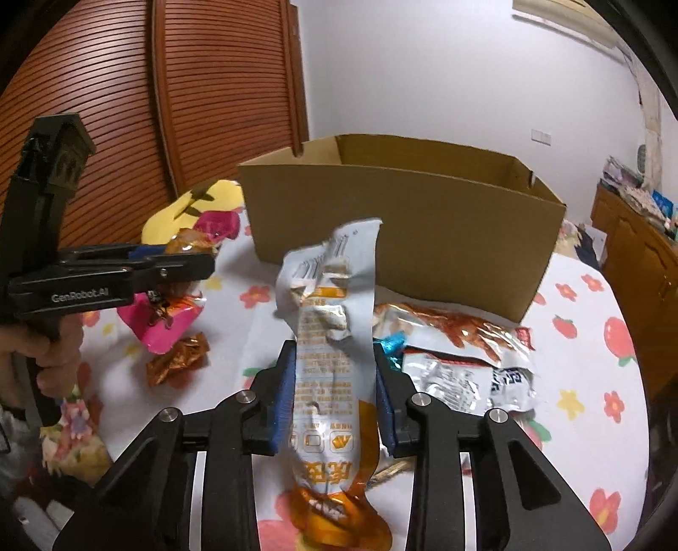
Query: From where the camera is, is the point at 242,451 the more distant one compared to the point at 378,73? Yes or no?
Result: no
Query: Check if the point at 400,491 is closer to camera than the point at 426,326. Yes or no?
Result: yes
Query: From where this photo was taken, how far away is the point at 393,494? Roughly is fine.
Result: 105 millimetres
